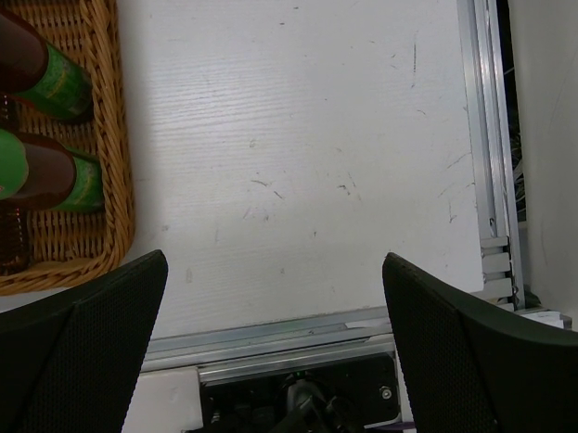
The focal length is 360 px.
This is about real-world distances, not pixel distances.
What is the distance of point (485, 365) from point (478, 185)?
1.253 ft

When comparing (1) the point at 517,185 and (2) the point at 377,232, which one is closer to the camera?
(2) the point at 377,232

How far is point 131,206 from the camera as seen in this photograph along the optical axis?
0.33 metres

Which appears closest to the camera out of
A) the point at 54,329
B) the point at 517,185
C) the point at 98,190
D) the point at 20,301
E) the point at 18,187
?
the point at 54,329

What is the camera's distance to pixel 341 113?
0.37 meters

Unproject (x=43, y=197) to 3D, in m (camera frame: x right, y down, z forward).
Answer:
(-0.159, -0.013, 0.233)

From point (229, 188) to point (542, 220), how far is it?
36.8 centimetres

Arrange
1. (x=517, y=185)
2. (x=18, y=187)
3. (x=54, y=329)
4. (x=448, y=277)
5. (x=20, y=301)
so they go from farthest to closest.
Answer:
(x=517, y=185), (x=448, y=277), (x=20, y=301), (x=18, y=187), (x=54, y=329)

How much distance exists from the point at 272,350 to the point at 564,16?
1.500ft

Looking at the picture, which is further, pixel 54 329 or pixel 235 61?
pixel 235 61

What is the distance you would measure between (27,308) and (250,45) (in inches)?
13.12

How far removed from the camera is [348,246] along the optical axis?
0.38 m

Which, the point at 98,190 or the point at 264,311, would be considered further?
the point at 264,311

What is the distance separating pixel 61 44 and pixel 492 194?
1.554 feet

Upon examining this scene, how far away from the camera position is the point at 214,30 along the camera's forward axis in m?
0.35

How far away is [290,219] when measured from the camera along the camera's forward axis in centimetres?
36.7

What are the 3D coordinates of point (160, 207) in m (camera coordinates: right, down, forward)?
(-0.125, -0.009, 0.352)

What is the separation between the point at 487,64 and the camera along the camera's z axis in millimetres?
413

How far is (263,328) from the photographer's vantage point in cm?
36.8

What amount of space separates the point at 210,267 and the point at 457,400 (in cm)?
30.0

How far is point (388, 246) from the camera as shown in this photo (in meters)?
0.38

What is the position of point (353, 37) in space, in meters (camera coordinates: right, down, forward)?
(0.067, -0.183, 0.372)

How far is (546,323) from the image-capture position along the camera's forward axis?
398 mm
